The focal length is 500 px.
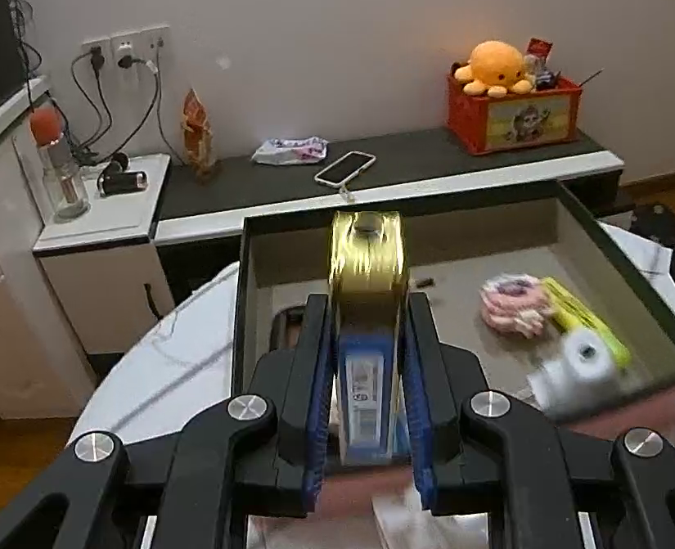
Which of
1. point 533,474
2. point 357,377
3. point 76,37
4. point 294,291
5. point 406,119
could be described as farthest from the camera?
point 406,119

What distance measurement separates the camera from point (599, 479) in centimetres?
6.9

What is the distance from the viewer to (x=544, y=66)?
4.054 ft

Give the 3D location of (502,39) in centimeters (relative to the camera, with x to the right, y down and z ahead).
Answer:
(46.2, -64.1, 123.8)

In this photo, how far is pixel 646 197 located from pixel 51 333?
197.1cm

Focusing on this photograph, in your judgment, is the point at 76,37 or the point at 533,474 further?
the point at 76,37

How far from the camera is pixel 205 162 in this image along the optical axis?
4.013 feet

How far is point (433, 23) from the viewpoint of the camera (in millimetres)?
1183

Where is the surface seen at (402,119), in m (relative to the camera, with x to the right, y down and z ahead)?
(0.179, -0.428, 1.341)

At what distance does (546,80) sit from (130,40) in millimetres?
1100

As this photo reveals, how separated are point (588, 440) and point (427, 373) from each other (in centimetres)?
3.3

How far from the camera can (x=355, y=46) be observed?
1.193 meters

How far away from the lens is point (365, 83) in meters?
1.259

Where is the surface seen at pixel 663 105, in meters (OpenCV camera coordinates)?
(1.175, -0.555, 1.458)

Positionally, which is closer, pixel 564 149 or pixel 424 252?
pixel 424 252

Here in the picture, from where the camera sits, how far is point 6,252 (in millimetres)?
873

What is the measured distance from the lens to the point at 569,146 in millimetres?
1209

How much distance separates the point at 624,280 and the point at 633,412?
4.63 inches

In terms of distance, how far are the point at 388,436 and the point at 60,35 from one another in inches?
51.90

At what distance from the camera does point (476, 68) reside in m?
1.121

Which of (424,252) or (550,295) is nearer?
(550,295)

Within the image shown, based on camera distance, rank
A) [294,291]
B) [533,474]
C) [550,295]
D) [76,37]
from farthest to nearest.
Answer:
[76,37]
[294,291]
[550,295]
[533,474]

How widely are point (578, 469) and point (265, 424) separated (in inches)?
2.03
